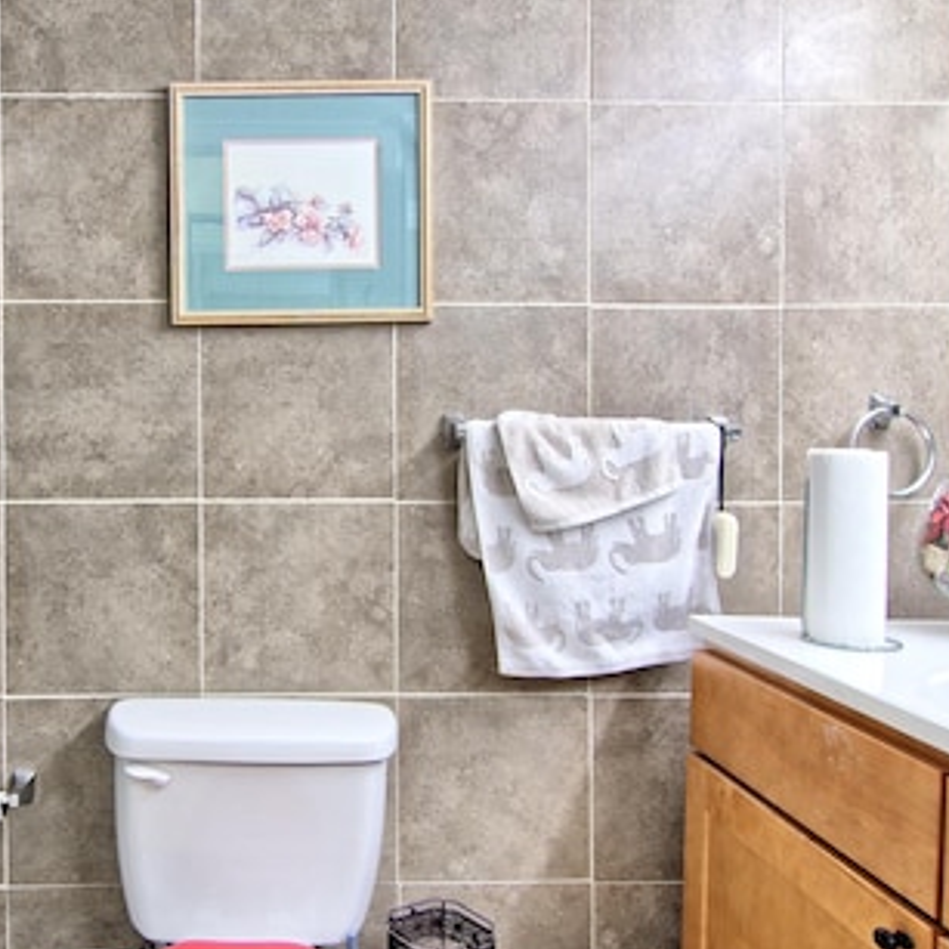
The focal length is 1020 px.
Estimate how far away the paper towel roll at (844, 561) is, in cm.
139.3
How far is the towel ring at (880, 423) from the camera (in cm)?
174.4
